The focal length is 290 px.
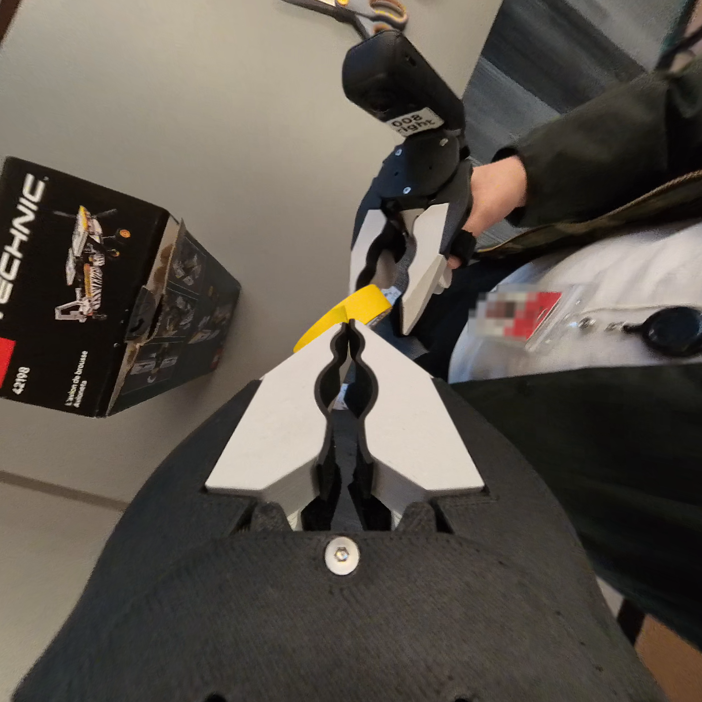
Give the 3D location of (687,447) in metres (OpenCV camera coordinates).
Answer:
(0.196, 0.056, 0.171)

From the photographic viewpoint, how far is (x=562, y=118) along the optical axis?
10.52 inches

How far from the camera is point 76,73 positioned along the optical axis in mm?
388

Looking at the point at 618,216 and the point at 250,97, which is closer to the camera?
the point at 618,216

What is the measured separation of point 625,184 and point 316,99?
426 mm

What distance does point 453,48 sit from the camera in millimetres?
492

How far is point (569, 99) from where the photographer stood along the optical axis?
1.399 meters

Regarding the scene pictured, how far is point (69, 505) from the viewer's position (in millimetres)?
433

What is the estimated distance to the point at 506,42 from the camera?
131.6 cm

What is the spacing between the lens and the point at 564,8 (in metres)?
1.363

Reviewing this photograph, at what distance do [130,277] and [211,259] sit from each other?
0.114 metres

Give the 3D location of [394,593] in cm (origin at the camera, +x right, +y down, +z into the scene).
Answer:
(0.7, 3.8, 4.6)

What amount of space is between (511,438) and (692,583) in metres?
0.121

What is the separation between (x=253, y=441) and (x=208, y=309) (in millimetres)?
278

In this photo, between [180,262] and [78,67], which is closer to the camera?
[180,262]

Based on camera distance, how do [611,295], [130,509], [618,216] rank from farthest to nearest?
[618,216]
[611,295]
[130,509]

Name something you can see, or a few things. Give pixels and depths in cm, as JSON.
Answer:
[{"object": "pale table", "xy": [227, 114], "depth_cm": 42.9}, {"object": "dark printed box", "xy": [95, 289], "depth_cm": 17.8}]

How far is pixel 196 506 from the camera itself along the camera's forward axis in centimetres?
6.2
